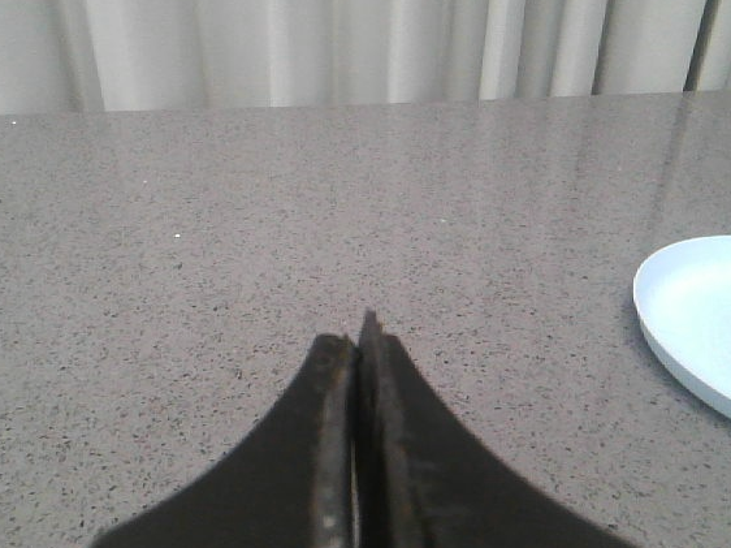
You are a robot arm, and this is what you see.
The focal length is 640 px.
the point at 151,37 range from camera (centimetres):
64.6
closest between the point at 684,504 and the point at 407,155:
point at 684,504
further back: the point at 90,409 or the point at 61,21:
point at 61,21
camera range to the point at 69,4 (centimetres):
63.6
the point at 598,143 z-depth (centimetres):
61.3
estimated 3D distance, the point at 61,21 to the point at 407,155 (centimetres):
38.8
